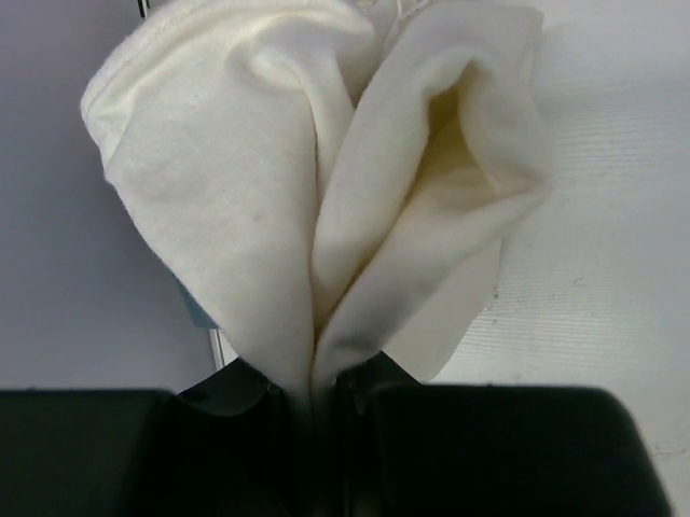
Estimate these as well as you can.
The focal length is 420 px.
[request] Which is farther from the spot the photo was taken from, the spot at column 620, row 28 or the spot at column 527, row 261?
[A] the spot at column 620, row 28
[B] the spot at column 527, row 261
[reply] [B]
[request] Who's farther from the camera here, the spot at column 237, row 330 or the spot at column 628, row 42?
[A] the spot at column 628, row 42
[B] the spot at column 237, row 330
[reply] [A]
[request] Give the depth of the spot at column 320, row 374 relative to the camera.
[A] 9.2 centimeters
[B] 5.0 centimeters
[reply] [A]
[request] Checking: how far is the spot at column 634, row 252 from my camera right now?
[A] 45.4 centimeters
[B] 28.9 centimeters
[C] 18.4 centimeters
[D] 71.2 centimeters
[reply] [B]
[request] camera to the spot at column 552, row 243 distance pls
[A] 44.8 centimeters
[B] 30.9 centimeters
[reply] [B]
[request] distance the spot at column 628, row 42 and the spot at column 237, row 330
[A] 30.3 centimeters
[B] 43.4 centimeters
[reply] [A]
